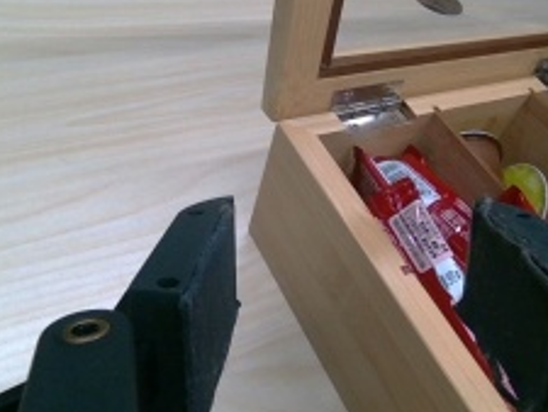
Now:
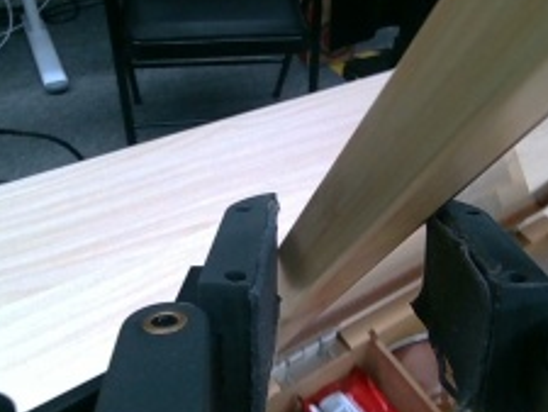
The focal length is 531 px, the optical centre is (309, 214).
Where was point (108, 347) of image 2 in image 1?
[143, 115]
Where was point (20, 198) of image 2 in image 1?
out of view
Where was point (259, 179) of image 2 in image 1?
hidden
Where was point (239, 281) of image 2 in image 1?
on the gripper
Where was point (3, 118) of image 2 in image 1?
out of view
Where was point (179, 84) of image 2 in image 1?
out of view
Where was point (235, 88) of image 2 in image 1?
out of view
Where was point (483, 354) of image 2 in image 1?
on the gripper
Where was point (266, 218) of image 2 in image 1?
on the gripper
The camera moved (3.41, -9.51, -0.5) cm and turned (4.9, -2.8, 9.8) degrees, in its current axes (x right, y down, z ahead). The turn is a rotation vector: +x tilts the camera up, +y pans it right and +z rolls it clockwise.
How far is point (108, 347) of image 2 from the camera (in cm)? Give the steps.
In image 1: (143, 115)
Lens distortion: small
Corrected for the turn = (143, 115) rotated by (-4.9, 2.8, -9.8) degrees = (162, 189)
Disparity in y = 189 - 347 = -158 px
Pixels from centre = 189 - 214 = -25 px
Depth = (focal length * move down - pixels from centre * move ahead) / disparity = (531 * (-9.51) - (-25) * (-0.5)) / (-158) = (-5049.81 - 12.5) / (-158) = -5062.31 / (-158) = 32.0 cm
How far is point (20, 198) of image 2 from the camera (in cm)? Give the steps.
In image 1: out of view, so can't triangulate
Depth by eye ~ 39.7 cm
